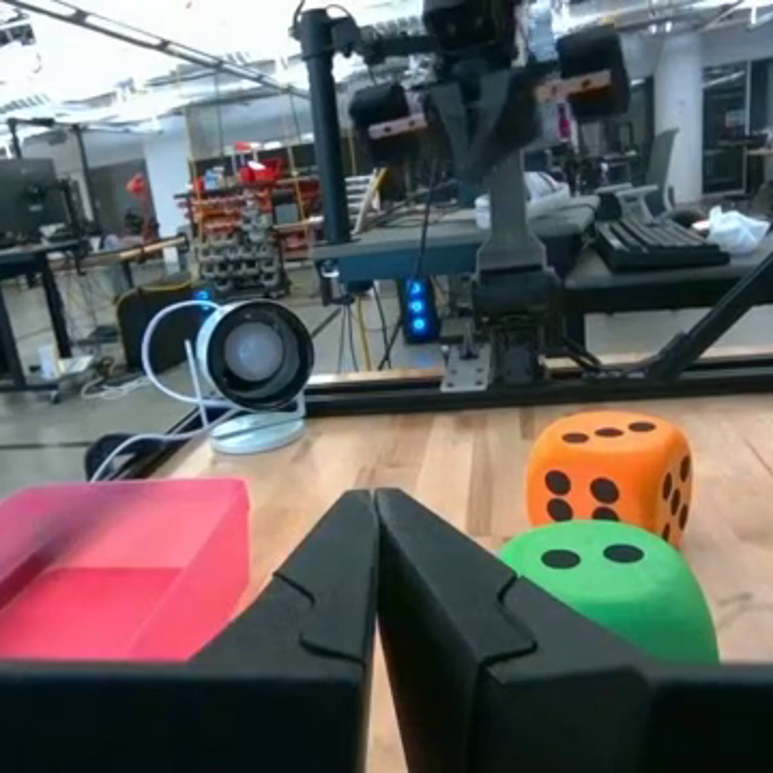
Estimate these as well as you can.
### For the gripper to avoid the green die at <595, 591>, is the correct image-space direction down or up?
Up

### Answer left or right: which side of the hand is the orange die at <606, 473> on in the photo?
Right

### State whether the green die at <595, 591> appears to the right or left of the fingertips in the image.
Right

